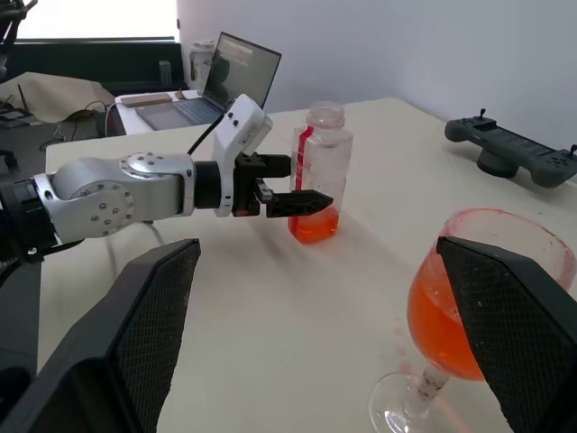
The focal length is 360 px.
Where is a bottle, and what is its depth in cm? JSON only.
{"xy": [323, 144], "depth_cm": 36.1}
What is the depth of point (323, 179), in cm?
38.4
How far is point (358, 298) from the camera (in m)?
0.36
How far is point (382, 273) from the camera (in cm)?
39.2
